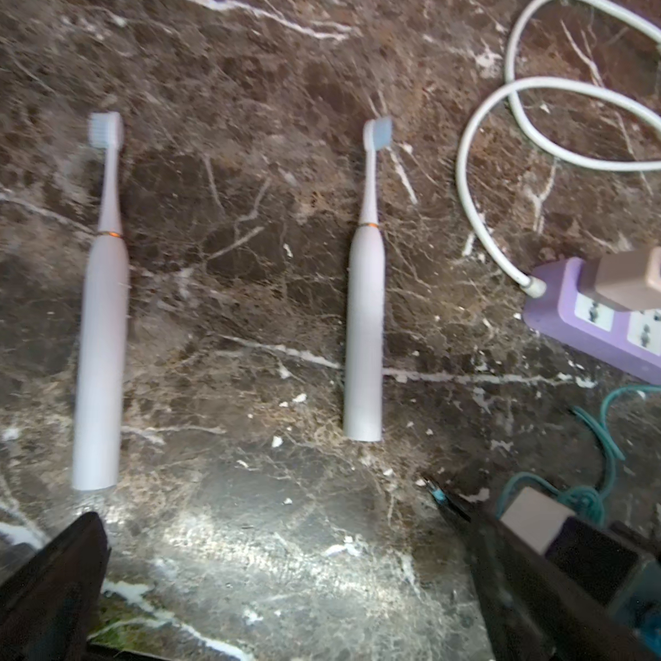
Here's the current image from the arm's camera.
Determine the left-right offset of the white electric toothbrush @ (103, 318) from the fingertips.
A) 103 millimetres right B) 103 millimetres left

B) 103 millimetres left

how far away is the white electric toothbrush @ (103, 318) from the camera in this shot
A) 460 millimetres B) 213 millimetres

B) 213 millimetres

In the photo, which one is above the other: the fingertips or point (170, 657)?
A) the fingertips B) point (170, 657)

A) the fingertips

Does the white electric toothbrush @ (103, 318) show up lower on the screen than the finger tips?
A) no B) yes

A) no

